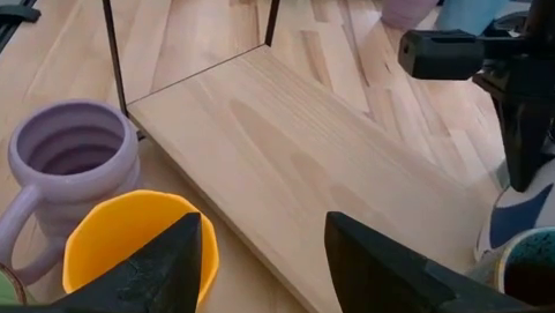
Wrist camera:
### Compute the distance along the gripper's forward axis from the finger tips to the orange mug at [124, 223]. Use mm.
127 mm

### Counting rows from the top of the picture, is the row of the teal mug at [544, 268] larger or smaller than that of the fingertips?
larger

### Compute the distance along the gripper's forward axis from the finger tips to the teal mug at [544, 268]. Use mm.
71 mm

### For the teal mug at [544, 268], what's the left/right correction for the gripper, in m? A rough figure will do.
right by 0.16 m

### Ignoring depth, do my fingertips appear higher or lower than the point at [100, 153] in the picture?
lower

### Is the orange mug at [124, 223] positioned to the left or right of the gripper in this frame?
left

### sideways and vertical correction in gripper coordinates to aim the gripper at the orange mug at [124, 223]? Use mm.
left by 86 mm, down by 73 mm

